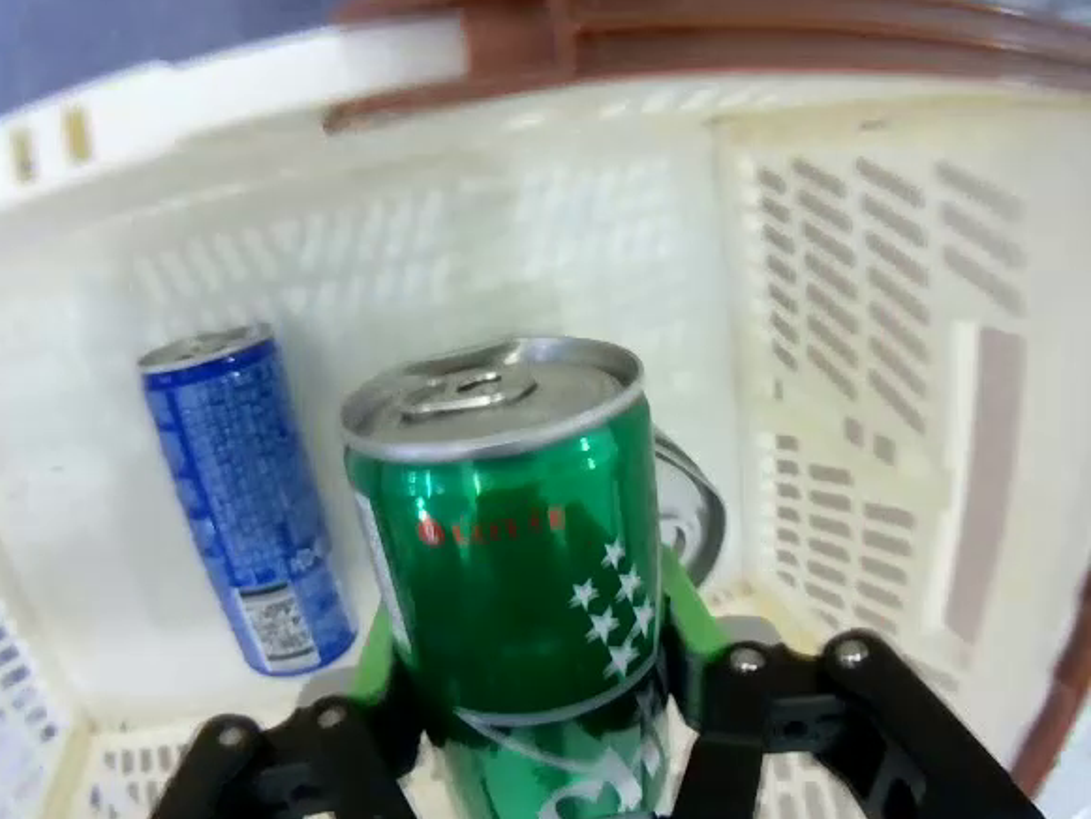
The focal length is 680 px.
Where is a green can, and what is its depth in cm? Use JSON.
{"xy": [519, 588], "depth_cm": 9.9}
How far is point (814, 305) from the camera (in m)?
0.23
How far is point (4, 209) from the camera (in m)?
0.06
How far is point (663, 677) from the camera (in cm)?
12.1
